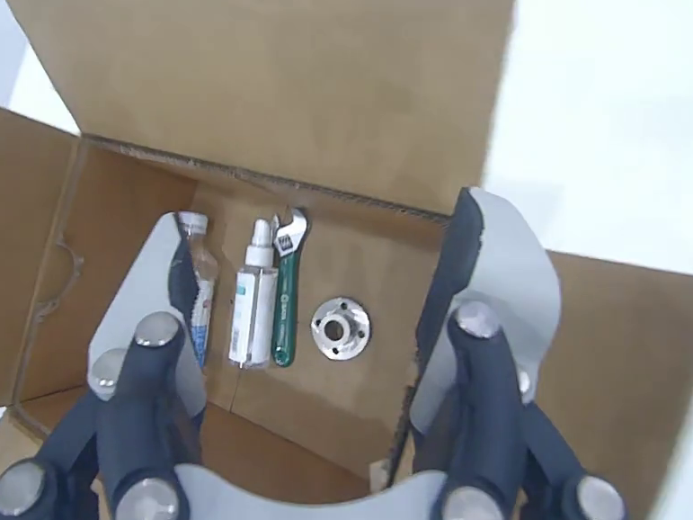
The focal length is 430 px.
open gripper how much for the round metal flange?
1) 58 millimetres
2) 91 millimetres
1

Please give distance of the white spray bottle near (252, 302) from the green-handled wrench near (286, 292).
1) 37 millimetres
2) 17 millimetres
3) 8 millimetres
1

